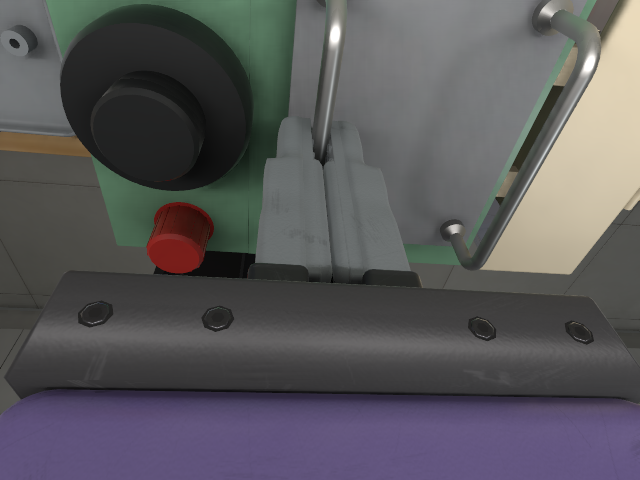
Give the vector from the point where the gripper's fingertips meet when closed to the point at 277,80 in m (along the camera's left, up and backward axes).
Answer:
(0.015, 0.031, -0.010)

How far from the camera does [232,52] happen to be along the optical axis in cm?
15.0

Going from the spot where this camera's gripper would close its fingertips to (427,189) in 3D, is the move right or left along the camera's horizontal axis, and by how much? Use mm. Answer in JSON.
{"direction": "right", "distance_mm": 53}

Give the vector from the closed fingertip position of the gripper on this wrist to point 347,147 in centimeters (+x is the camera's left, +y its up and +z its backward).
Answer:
(-1.1, -0.3, 2.3)

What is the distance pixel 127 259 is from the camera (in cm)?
161.9

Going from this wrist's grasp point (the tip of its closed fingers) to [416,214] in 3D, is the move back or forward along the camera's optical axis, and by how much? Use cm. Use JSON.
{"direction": "forward", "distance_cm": 5.0}

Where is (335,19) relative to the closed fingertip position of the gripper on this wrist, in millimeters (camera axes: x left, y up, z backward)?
(-6, 28, 41)

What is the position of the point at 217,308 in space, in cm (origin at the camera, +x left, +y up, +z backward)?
(1.6, -1.1, -6.3)

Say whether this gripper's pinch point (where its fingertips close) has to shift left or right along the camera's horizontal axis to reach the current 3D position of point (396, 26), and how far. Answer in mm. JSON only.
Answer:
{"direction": "right", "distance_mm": 29}

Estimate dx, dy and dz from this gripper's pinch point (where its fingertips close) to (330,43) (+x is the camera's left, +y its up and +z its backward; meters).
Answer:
(-0.005, 0.022, 0.039)

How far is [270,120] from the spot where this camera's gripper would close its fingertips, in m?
0.035

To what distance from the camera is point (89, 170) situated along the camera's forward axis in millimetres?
1336

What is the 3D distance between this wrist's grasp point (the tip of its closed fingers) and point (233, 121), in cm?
3.4

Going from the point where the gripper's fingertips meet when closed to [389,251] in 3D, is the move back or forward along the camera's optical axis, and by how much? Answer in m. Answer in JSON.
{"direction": "back", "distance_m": 0.058}

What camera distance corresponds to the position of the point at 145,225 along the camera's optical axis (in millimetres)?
207

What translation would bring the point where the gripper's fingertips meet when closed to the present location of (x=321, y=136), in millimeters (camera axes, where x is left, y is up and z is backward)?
(-2, 1, 20)

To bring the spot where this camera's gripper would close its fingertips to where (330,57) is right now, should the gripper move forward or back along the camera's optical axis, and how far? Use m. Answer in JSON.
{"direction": "back", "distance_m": 0.036}

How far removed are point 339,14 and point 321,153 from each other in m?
0.041
